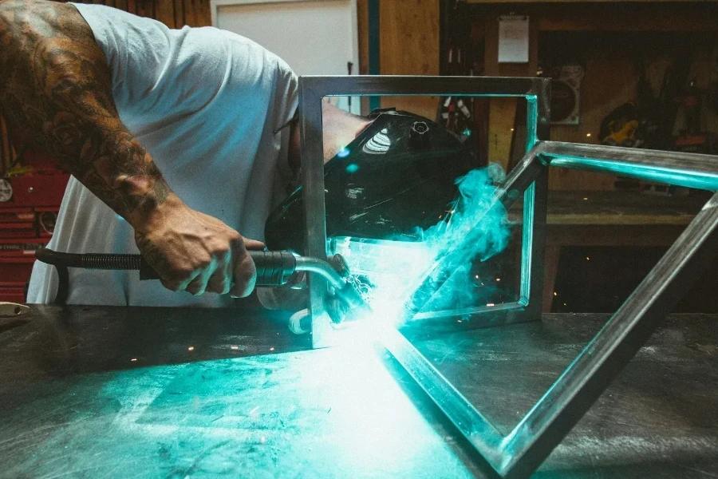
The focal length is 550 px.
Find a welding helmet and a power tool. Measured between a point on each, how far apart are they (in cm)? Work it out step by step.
Welding helmet: at (381, 184), depth ~ 76.5 cm
Power tool: at (262, 259), depth ~ 62.1 cm
Difference in the image plane ~ 17.2 cm
Depth difference = 76.5 - 62.1 = 14.4 cm
Straight-line distance = sqrt(difference in the image plane**2 + depth difference**2) = sqrt(17.2**2 + 14.4**2) = 22.4 cm
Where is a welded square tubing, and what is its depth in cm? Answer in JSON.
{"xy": [507, 195], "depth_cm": 70.9}
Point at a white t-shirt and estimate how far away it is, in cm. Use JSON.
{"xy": [186, 140], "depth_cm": 81.3}
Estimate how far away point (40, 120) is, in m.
0.594
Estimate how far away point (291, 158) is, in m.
0.912
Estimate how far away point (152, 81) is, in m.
0.695
